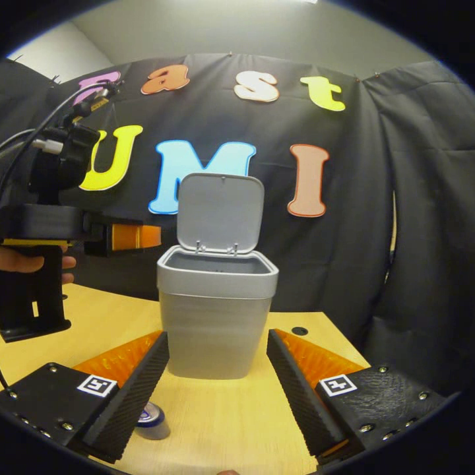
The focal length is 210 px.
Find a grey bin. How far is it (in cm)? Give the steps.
Pixel: (218, 276)
Endpoints: (157, 271), (276, 282)
Size in pixels = √((276 - 157)² + (282 - 271)²) = 120 px
Actual size ≈ 18.1 cm
Depth = focal length · actual size / size in pixels = 210 · 18.1 / 120 = 31.7 cm
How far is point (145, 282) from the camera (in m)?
0.757
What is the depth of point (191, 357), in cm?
32.3
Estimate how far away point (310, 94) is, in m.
0.617
